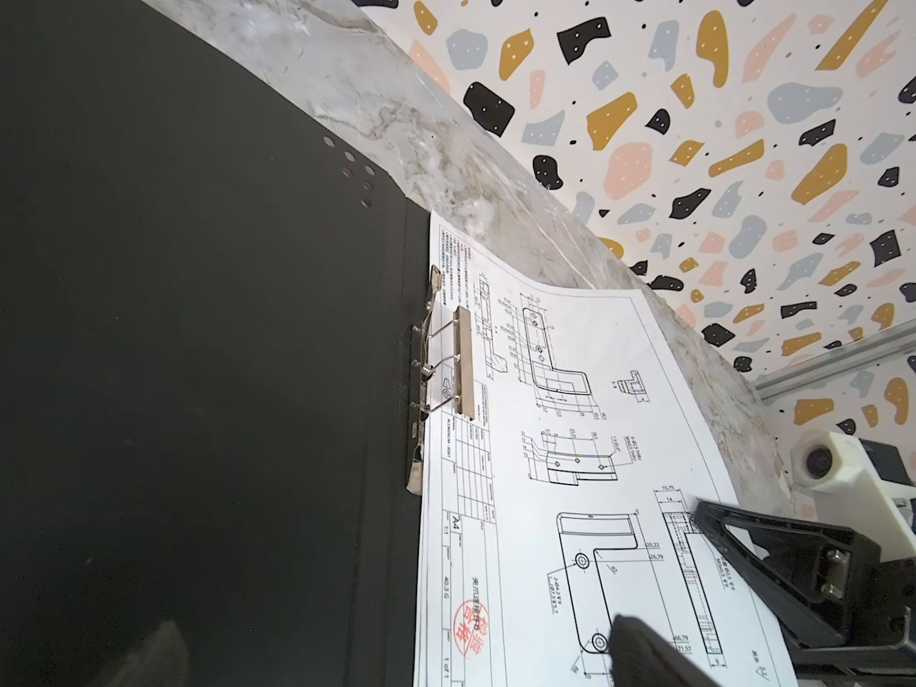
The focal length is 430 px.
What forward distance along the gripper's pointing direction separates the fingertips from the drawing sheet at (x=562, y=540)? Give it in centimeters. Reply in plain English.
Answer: Looking down the gripper's axis, the fingertips are behind the drawing sheet at (x=562, y=540) by 13.9 cm.
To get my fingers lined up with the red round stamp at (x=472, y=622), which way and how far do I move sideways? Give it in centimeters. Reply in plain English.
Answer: The lateral move that lines the hand up with the red round stamp at (x=472, y=622) is 3.8 cm to the right.
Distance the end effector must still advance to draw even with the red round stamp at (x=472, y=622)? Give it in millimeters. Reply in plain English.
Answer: Looking down the gripper's axis, the fingertips are behind the red round stamp at (x=472, y=622) by 80 mm.
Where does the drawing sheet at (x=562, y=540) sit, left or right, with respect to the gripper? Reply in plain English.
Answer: To bring the tool in line with the drawing sheet at (x=562, y=540), nudge it right.
